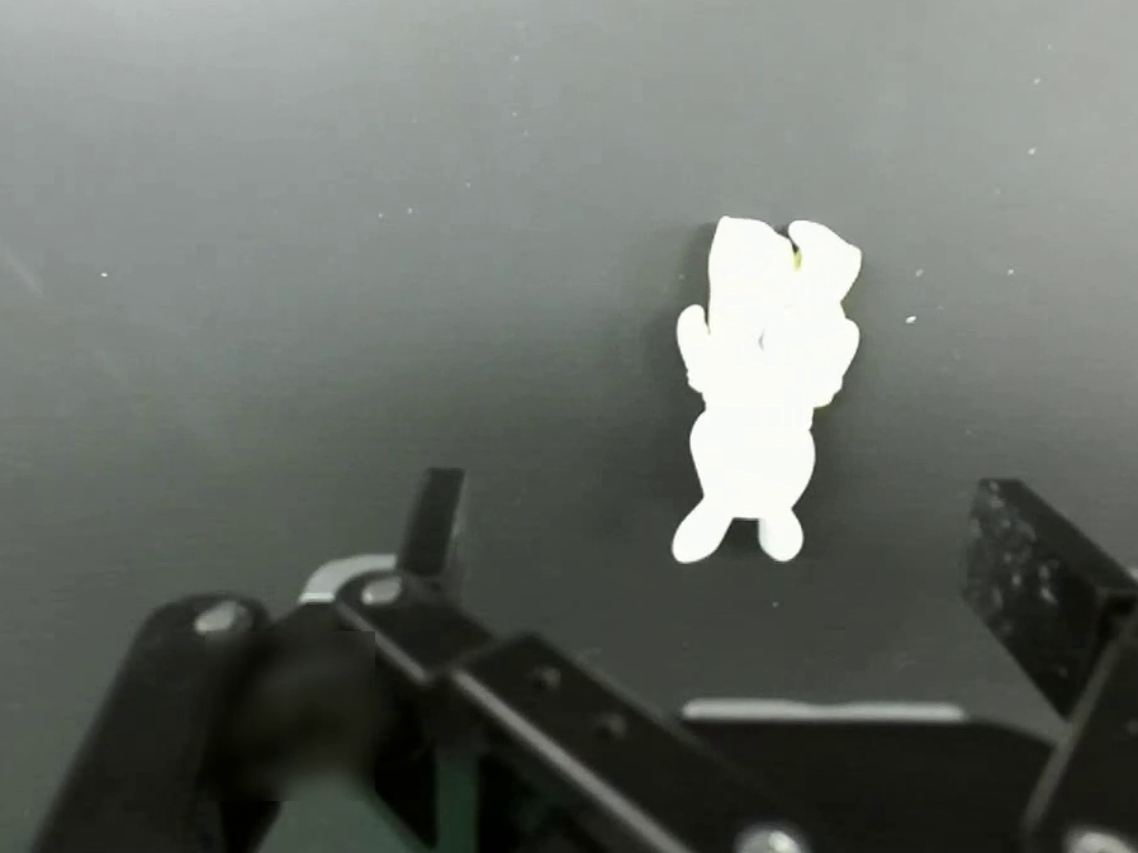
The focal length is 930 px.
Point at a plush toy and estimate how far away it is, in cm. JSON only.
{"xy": [763, 384], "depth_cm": 25.5}
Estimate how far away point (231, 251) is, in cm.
27.6
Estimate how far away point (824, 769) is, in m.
0.089
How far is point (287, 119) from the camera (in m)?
0.264
